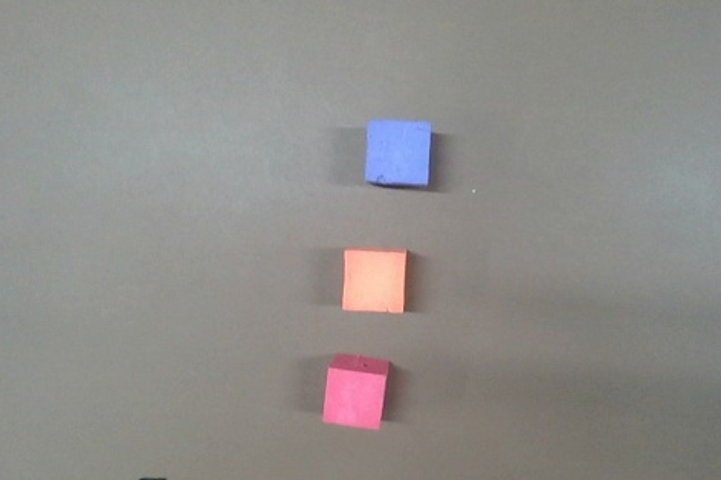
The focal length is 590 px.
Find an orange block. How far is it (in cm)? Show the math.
Pixel: (371, 271)
Endpoints: (372, 311), (375, 249)
Size in pixels = √((375 − 372)² + (311 − 249)²) = 62 px
Actual size ≈ 6.3 cm
Depth = focal length × actual size / size in pixels = 590 × 6.3 / 62 = 60.0 cm
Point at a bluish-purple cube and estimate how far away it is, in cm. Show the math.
Pixel: (399, 145)
Endpoints: (398, 121), (398, 185)
Size in pixels = 185 − 121 = 64 px
Actual size ≈ 6.1 cm
Depth = focal length × actual size / size in pixels = 590 × 6.1 / 64 = 56.2 cm
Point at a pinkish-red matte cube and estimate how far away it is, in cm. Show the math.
Pixel: (355, 378)
Endpoints: (349, 425), (360, 357)
Size in pixels = √((360 − 349)² + (425 − 357)²) = 69 px
Actual size ≈ 7.3 cm
Depth = focal length × actual size / size in pixels = 590 × 7.3 / 69 = 62.4 cm
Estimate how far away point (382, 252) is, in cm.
59.1
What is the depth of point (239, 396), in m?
0.675
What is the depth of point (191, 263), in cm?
65.8
